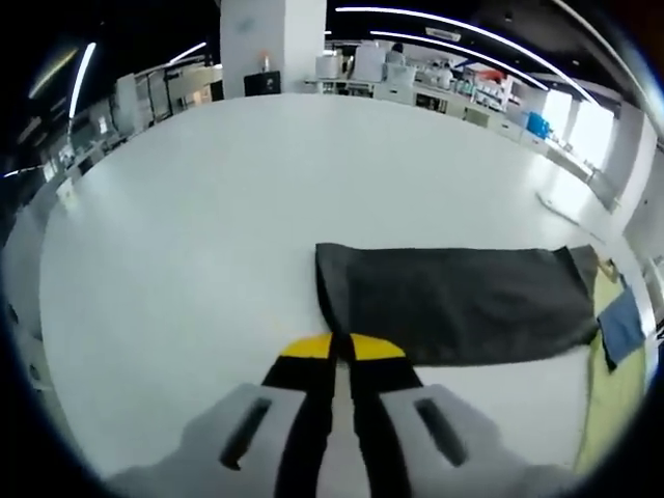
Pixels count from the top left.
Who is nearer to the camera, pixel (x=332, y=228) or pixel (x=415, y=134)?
Pixel (x=332, y=228)
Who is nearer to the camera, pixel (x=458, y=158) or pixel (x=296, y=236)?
Pixel (x=296, y=236)
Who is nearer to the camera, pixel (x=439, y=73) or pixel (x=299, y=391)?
Pixel (x=299, y=391)
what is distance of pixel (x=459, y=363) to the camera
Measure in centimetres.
11.1 cm
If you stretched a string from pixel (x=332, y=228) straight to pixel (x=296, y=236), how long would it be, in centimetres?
3.3 cm
